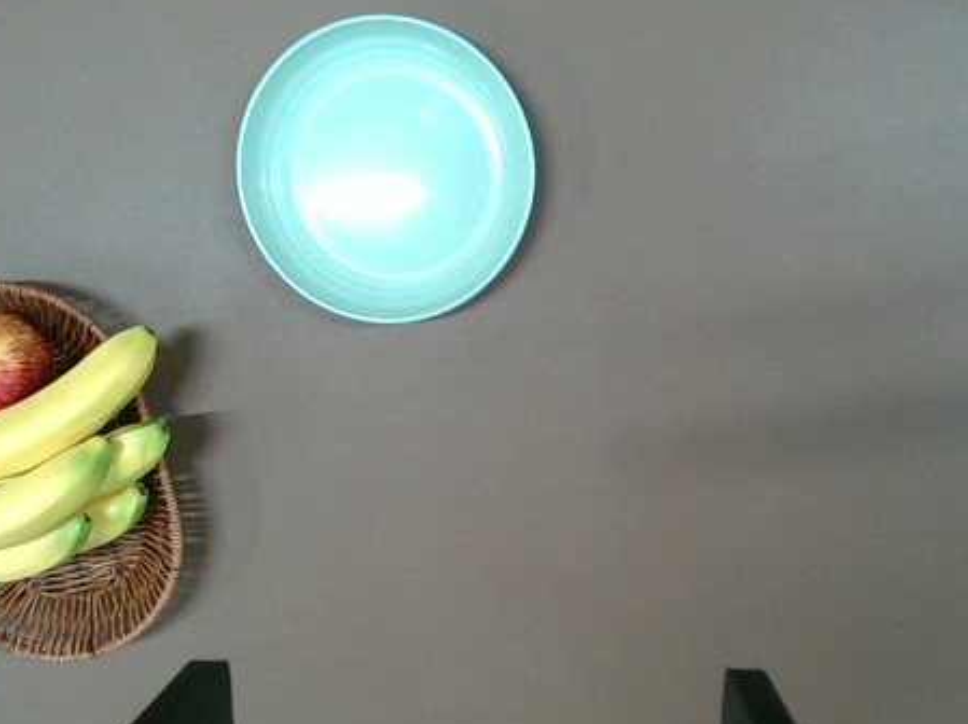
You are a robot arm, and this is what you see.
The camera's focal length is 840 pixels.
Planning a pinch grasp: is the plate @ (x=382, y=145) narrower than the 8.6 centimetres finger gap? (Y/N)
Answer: N
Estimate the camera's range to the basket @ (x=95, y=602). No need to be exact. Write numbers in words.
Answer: sixty-two centimetres
